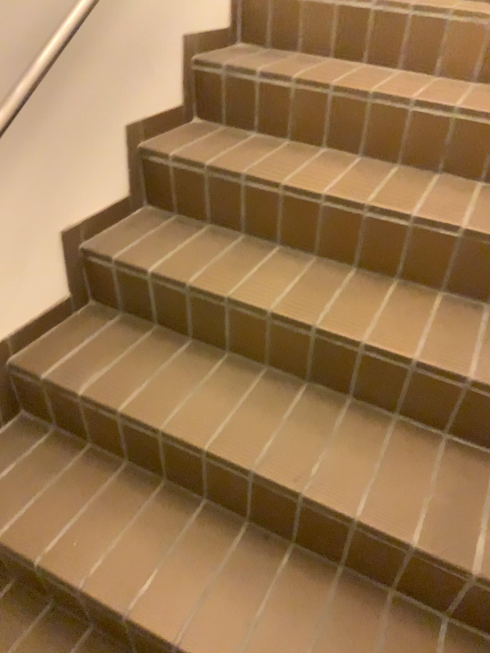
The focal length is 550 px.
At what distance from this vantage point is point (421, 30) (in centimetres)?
153

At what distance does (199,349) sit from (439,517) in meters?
0.66

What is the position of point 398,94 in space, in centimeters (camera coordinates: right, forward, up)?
(40, 143, 59)

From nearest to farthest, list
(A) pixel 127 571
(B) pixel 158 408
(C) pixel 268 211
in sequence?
1. (A) pixel 127 571
2. (B) pixel 158 408
3. (C) pixel 268 211

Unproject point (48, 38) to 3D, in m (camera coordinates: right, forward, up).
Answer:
(-0.37, 1.05, 0.54)

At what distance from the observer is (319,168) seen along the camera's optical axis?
146 centimetres

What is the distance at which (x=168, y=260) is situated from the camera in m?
1.35

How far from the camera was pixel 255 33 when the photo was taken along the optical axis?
177 centimetres

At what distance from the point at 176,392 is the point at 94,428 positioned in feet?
0.71

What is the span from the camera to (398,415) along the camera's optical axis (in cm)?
121

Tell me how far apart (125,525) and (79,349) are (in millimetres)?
431

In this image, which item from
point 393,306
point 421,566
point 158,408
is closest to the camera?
point 421,566

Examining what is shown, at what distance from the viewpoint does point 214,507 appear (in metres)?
1.20

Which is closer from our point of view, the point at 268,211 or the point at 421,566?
the point at 421,566

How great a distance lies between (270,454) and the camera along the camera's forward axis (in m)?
1.11

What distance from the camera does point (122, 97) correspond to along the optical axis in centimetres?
137

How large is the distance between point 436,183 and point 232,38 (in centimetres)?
84

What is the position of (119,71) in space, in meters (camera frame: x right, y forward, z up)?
(-0.30, 1.33, 0.60)

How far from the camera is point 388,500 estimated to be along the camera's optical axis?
3.40 feet

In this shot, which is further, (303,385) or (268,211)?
(268,211)

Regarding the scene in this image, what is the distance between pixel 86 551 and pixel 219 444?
1.09 ft

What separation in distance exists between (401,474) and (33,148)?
1.01 meters

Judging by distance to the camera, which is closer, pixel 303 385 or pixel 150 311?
pixel 303 385
